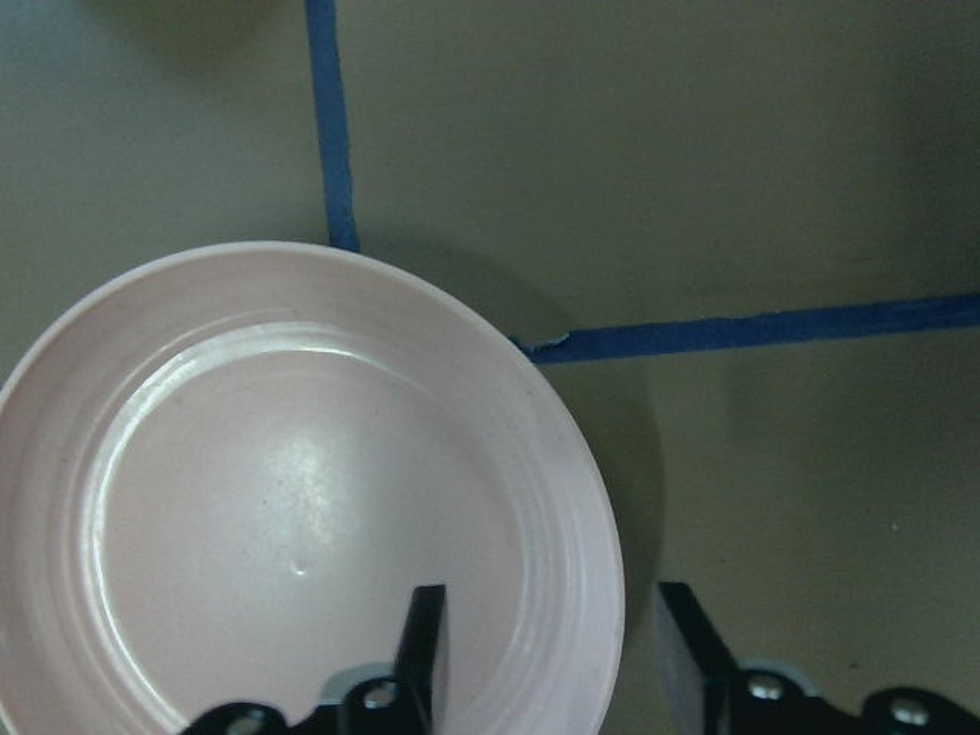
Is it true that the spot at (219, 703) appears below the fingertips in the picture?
yes

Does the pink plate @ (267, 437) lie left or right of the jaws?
left

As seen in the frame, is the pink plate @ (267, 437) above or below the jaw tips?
above

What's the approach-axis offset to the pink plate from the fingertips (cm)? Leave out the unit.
8.4

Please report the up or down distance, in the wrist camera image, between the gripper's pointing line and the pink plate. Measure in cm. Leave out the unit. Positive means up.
2.5

